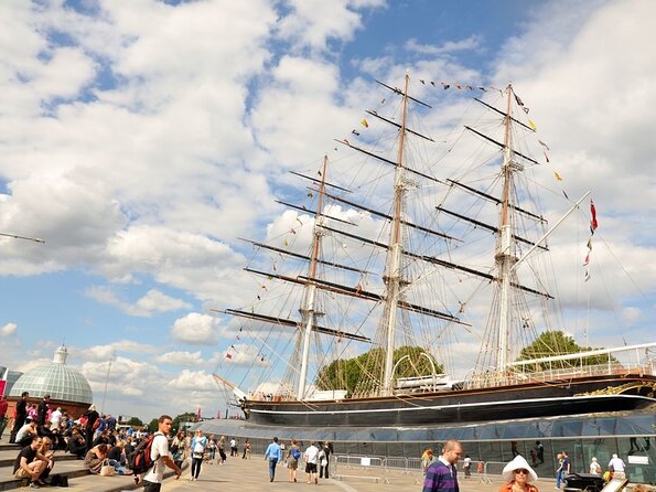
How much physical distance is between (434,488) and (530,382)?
28.2 m

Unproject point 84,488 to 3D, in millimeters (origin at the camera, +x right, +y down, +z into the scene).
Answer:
(-5126, 5099, 11860)

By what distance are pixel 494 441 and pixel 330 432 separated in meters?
15.4

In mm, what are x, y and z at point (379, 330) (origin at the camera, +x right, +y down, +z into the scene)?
(4686, 7612, 50192)

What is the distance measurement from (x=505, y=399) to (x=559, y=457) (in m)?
8.25

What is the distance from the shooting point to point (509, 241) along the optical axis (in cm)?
4433

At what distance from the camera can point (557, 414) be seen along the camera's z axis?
30.4m

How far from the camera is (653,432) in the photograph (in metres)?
23.5

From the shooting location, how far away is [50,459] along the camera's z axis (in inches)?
471

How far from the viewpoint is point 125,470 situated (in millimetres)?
17227

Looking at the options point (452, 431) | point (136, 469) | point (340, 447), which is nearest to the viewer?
point (136, 469)

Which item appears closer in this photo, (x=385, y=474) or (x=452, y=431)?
(x=385, y=474)

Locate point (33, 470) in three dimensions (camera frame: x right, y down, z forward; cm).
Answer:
(-591, 451, 1134)

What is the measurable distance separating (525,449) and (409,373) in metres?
33.4

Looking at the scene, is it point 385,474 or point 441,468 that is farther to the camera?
point 385,474

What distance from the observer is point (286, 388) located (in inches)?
2232

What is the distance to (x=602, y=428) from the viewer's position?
2611 cm

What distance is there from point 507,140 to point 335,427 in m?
28.3

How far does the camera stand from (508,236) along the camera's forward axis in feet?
146

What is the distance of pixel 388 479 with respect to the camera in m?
25.4

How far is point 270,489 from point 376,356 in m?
33.6

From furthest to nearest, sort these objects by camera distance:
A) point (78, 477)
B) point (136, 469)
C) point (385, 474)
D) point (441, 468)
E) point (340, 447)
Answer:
point (340, 447)
point (385, 474)
point (78, 477)
point (136, 469)
point (441, 468)

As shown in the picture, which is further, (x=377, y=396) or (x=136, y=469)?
(x=377, y=396)
